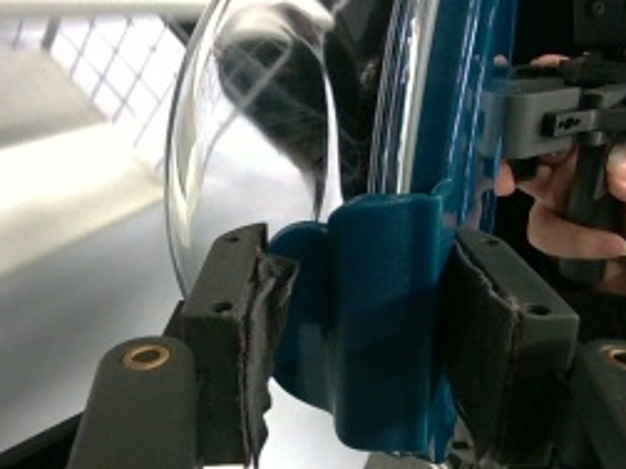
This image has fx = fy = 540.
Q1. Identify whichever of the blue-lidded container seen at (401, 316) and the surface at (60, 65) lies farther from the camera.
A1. The surface at (60, 65)

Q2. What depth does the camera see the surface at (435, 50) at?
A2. 10.6 cm

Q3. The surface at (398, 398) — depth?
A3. 9.8 cm

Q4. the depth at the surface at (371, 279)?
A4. 9.4 cm

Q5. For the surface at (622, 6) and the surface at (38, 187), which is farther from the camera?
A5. The surface at (38, 187)

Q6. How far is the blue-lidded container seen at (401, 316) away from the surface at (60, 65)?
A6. 41.8 cm

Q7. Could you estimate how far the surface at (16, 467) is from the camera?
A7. 6.1 cm

